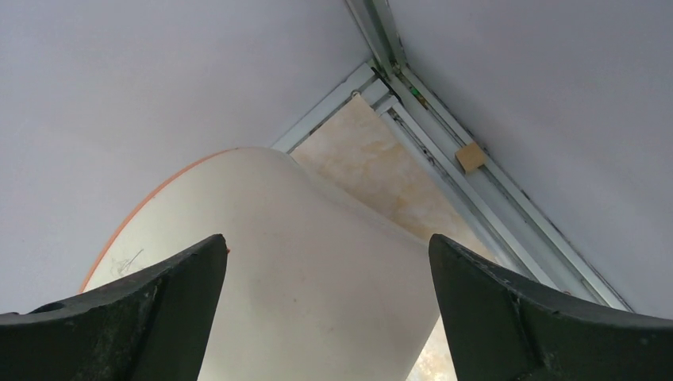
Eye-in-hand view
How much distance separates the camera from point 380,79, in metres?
Roughly 0.420 metres.

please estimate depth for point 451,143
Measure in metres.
The depth is 0.397 metres.

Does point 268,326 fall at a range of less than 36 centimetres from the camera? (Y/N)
Y.

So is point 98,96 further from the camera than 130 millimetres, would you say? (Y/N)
Y.

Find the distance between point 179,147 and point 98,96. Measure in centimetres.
It's about 10.6 centimetres.

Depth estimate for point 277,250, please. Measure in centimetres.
I'd say 19.0 centimetres.

